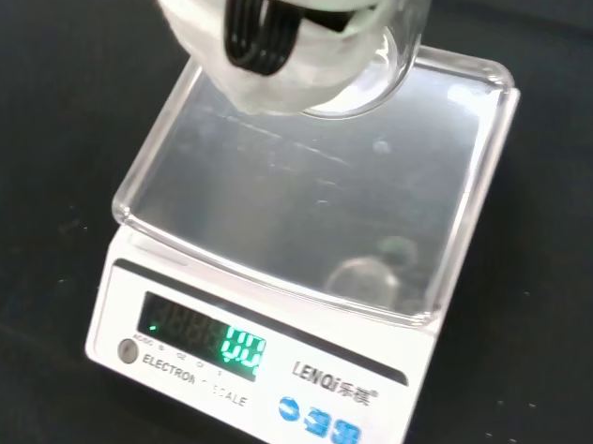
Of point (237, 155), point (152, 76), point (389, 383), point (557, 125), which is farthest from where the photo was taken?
point (152, 76)

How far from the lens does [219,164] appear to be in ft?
1.045

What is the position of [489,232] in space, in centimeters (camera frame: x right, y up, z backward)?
(12.0, -0.7, -35.7)

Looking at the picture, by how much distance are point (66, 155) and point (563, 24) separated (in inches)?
14.56

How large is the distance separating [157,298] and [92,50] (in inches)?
9.42

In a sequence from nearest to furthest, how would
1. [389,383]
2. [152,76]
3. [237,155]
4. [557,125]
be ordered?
[389,383] → [237,155] → [557,125] → [152,76]

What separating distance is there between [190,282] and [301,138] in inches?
4.00

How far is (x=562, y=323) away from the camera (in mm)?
331

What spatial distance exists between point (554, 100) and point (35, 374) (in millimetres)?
380

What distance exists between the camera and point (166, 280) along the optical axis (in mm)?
324

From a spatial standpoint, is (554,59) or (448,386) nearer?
(448,386)

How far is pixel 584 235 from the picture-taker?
1.146ft

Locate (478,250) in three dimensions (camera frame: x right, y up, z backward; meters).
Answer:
(0.112, -0.018, -0.354)

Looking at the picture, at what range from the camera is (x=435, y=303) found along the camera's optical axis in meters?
0.268

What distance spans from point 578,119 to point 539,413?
7.54 inches

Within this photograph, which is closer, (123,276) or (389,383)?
(389,383)

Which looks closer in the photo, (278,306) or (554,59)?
(278,306)

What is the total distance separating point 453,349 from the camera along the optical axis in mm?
333

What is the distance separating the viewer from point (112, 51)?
18.01 inches

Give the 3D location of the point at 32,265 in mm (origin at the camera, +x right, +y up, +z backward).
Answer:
(-178, -30, -392)

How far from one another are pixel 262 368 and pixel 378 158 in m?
0.129

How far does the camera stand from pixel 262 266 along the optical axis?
0.294 meters

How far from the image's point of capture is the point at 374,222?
294 millimetres
